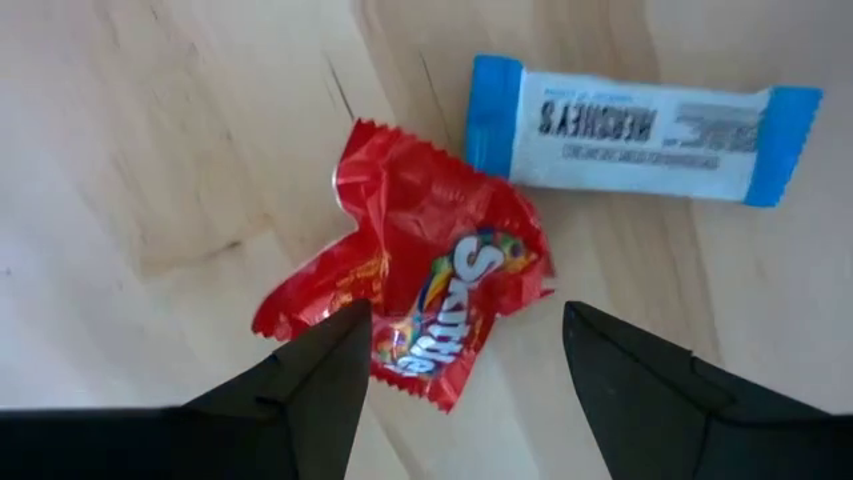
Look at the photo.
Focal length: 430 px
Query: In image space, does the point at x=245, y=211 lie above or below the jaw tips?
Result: In the picture, the point at x=245, y=211 is above the jaw tips.
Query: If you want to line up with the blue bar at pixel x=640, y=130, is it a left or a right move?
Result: From what I can see, right.
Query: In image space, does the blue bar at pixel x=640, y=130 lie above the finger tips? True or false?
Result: True.
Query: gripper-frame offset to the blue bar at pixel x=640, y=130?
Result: The gripper should go 46mm right, 45mm up and 23mm forward.
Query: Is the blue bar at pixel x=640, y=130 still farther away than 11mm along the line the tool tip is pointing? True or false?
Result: True
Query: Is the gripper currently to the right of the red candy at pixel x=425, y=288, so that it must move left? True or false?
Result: True
